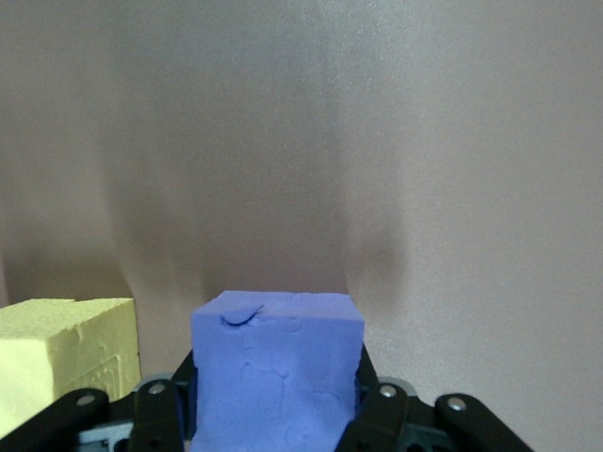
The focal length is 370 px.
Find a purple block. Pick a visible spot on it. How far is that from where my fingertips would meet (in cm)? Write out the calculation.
Where the fingertips would meet: pixel (281, 368), depth ≈ 16.4 cm
Purple block: pixel (277, 353), depth ≈ 12.3 cm
Ahead = object depth - fingertip depth = 12.3 - 16.4 = -4.1 cm
Right of the fingertips ≈ 0.1 cm
Down from the fingertips ≈ -2.0 cm
Total distance = √(ahead² + right² + down²) = √((-4.1)² + 0.1² + (-2.0)²) = 4.6 cm
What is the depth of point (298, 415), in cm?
12.3
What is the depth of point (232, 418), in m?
0.123
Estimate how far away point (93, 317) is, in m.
0.157
